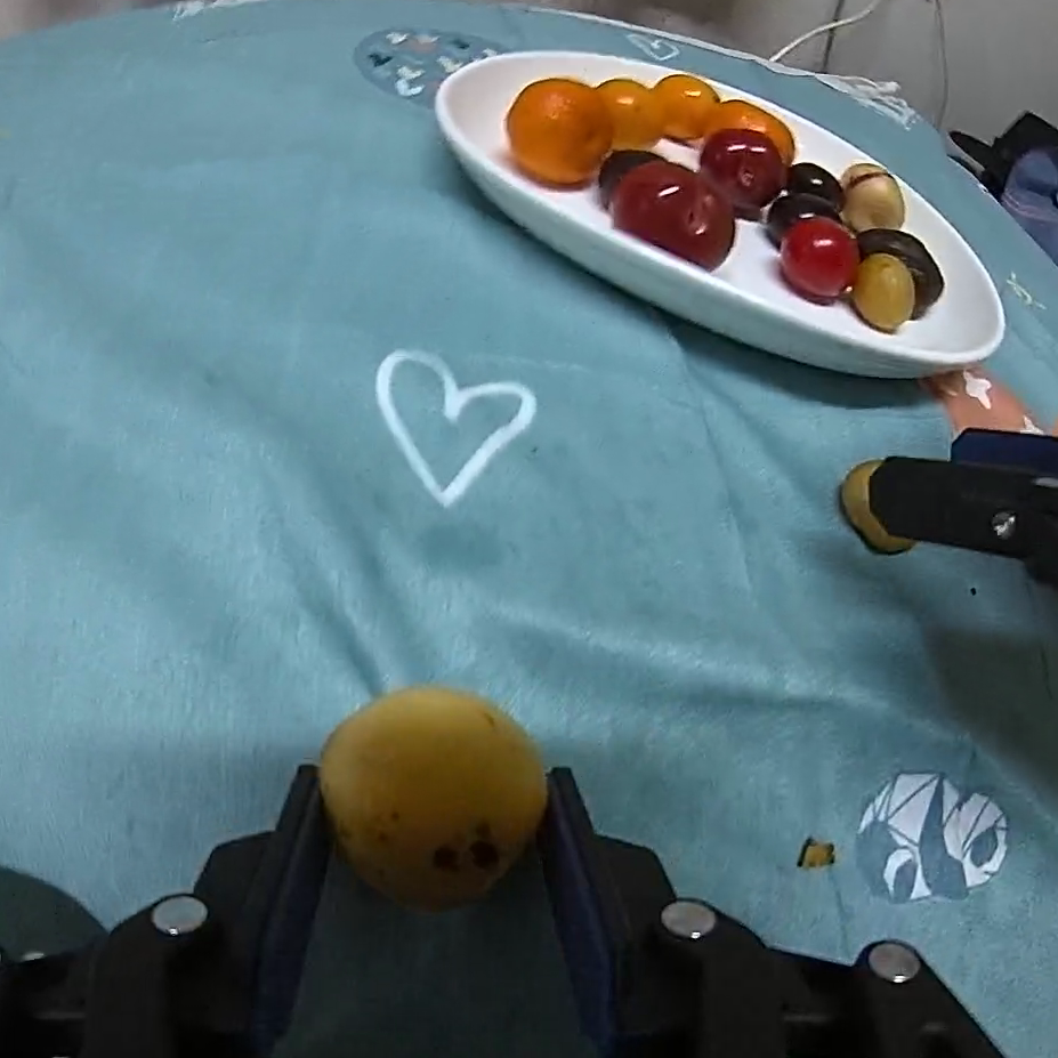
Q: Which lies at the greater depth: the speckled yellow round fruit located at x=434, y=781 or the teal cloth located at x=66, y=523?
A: The teal cloth.
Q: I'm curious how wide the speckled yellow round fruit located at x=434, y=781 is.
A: Approximately 3.5 cm.
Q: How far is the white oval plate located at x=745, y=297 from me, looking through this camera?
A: Approximately 16.6 cm.
